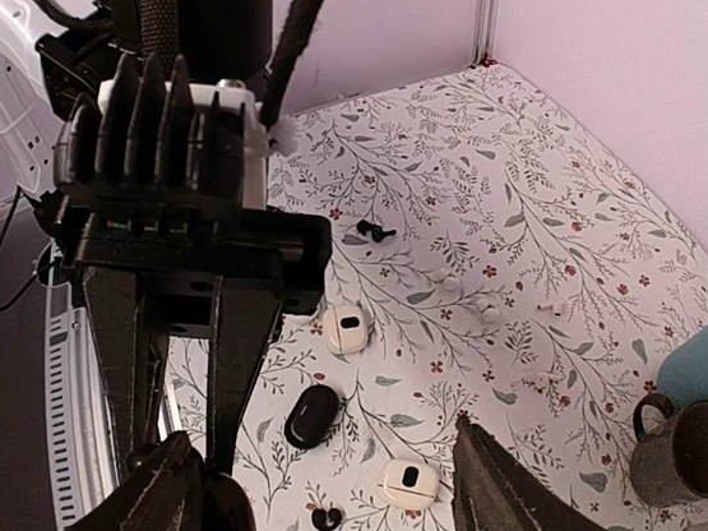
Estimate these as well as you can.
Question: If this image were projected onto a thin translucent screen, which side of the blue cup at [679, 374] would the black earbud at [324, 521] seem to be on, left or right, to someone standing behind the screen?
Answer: right

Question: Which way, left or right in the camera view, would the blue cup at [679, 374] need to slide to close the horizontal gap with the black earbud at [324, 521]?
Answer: left

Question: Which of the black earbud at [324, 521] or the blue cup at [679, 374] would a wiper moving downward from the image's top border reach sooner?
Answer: the blue cup

